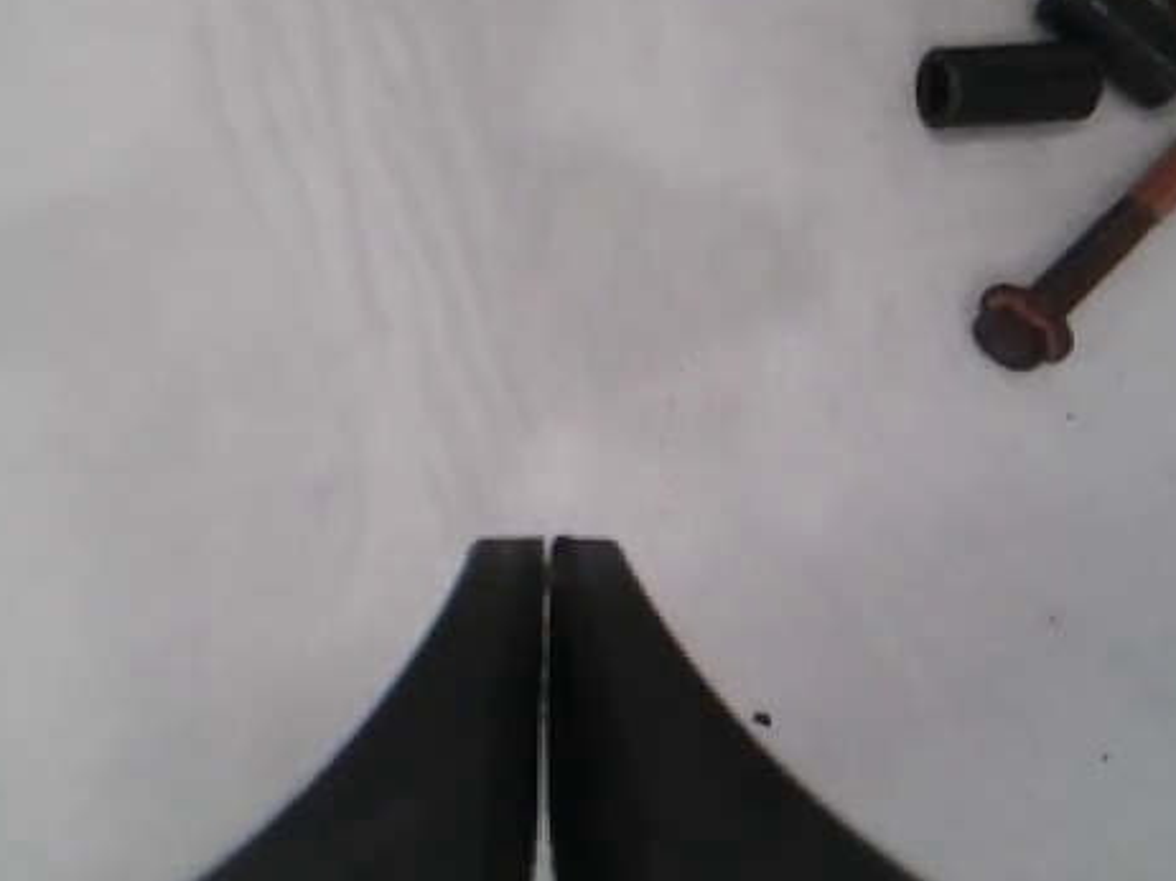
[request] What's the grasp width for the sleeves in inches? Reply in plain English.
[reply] Looks like 0.7 in.
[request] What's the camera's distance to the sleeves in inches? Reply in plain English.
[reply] It's 10.2 in away.
